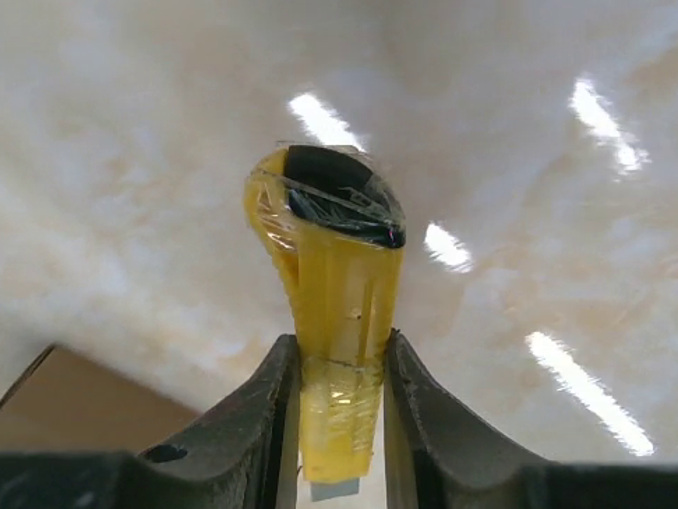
<question>camera to point column 173, row 188 distance pls
(Unit: m) Number only.</question>
<answer>0.181</answer>
<question>camera to point column 449, row 119 distance pls
(Unit: m) Number only.</question>
<answer>0.138</answer>
<question>camera to point column 207, row 222 distance pls
(Unit: m) Number only.</question>
<answer>0.186</answer>
<question>camera to point column 177, row 110 distance pls
(Unit: m) Number only.</question>
<answer>0.161</answer>
<question>camera to point column 91, row 262 distance pls
(Unit: m) Number only.</question>
<answer>0.218</answer>
